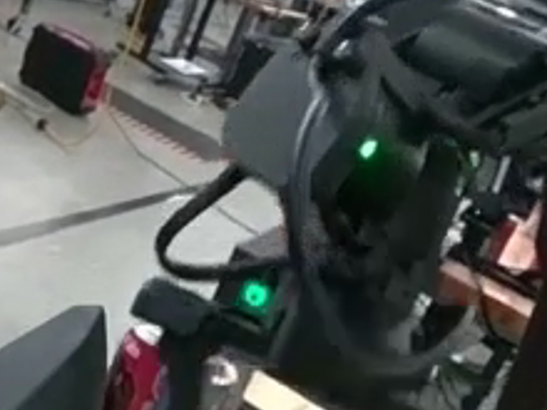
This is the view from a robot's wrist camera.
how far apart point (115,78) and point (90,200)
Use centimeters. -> 227.7 centimeters
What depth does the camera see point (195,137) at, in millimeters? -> 5475 millimeters
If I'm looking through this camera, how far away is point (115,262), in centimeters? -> 334.1 centimeters
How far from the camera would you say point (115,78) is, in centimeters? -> 592.6 centimeters
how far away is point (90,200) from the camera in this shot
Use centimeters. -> 386.1 centimeters
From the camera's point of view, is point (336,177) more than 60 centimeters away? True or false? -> false
